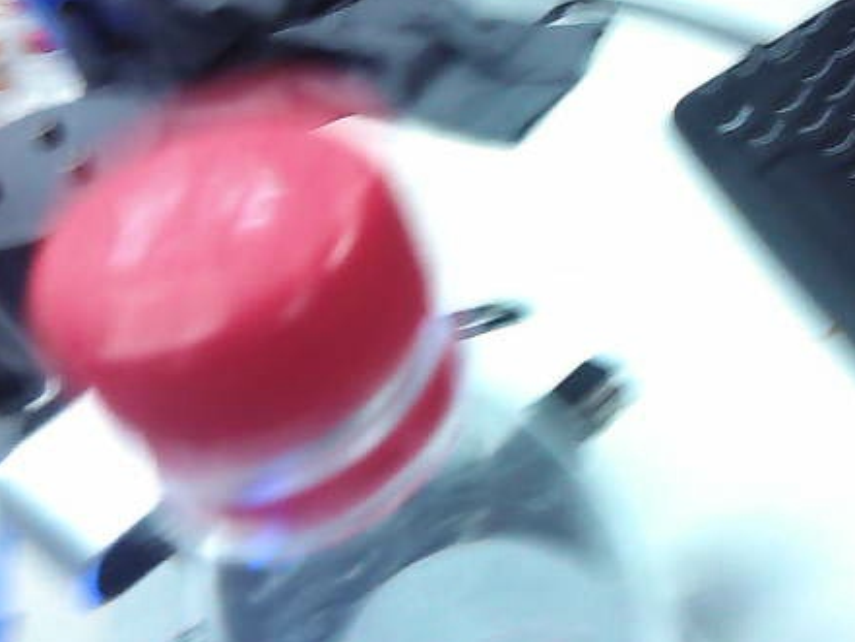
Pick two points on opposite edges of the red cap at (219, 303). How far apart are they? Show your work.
True size ≈ 3.0 cm
Edge pixels: (107, 403), (374, 165)
Apparent size = sqrt((374 - 107)^2 + (403 - 165)^2) = 358 px
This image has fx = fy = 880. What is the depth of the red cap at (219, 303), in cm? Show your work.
Depth = focal length * true size / apparent size = 880 * 3.0 / 358 = 7.4 cm
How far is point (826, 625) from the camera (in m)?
0.265
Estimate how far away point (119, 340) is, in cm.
7.1
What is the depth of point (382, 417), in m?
0.082
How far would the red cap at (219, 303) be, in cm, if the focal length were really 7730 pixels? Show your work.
Depth = focal length * true size / apparent size = 7730 * 3.0 / 358 = 64.8 cm
